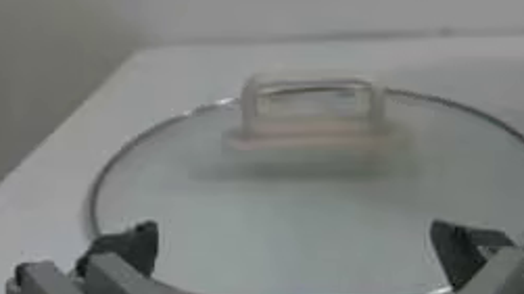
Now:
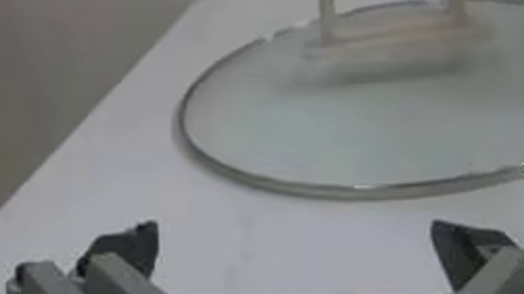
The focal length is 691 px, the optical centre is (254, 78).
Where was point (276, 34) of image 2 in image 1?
[198, 110]
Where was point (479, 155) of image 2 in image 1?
[376, 279]
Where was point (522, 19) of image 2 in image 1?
[444, 122]
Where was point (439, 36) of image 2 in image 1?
[357, 141]
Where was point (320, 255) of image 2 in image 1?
out of view
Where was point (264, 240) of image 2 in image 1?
out of view
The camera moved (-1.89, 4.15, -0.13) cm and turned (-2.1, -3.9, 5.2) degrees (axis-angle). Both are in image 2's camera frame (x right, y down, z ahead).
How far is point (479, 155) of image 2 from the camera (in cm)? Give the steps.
Match in image 1: (376, 279)
Lens distortion: small
Without the rotation = (376, 279) rotated by (2.1, 3.9, -5.2) degrees = (440, 241)
Disparity in y = 241 - 155 = 86 px
Pixels from centre = 241 - 78 = 163 px
Depth = (focal length × move down - pixels from centre × move ahead) / disparity = (691 × 4.15 - 163 × (-0.13)) / 86 = (2867.65 - (-21.19)) / 86 = 2888.84 / 86 = 33.6 cm
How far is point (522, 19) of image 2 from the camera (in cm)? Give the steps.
Match in image 1: (444, 122)
Lens distortion: small
Without the rotation = (444, 122) rotated by (2.1, 3.9, -5.2) degrees = (497, 77)
Disparity in y = 77 - 19 = 58 px
Pixels from centre = 77 - 78 = -1 px
Depth = (focal length × move down - pixels from centre × move ahead) / disparity = (691 × 4.15 - (-1) × (-0.13)) / 58 = (2867.65 - 0.13) / 58 = 2867.52 / 58 = 49.4 cm
